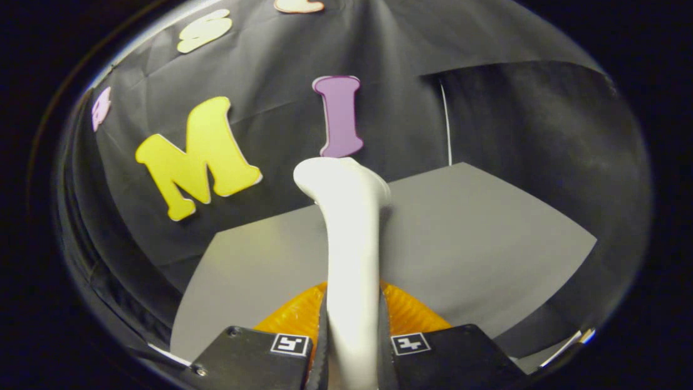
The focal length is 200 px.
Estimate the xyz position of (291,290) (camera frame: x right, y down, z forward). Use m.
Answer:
(-0.058, 0.111, 0.180)

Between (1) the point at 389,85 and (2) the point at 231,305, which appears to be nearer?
(2) the point at 231,305

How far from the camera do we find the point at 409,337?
60 millimetres

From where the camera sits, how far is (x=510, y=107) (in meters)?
0.285

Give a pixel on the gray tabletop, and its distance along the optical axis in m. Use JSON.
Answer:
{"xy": [482, 244], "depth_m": 0.166}

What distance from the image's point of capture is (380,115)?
535 millimetres

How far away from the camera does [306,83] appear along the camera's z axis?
454 millimetres

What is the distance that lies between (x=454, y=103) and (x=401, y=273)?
1.816 ft

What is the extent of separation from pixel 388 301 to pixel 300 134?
515 millimetres

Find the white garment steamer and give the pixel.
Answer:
[350,250]

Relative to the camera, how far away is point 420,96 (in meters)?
0.494

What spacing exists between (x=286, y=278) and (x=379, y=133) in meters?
0.506

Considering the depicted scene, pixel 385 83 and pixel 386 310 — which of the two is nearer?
pixel 386 310

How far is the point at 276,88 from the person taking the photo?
1.440ft

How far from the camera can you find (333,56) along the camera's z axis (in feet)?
1.406

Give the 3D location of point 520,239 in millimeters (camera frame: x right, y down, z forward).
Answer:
(186, 53, 149)

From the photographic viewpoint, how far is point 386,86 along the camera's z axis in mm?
489

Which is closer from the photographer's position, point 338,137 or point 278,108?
point 278,108

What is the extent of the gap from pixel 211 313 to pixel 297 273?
0.129 metres
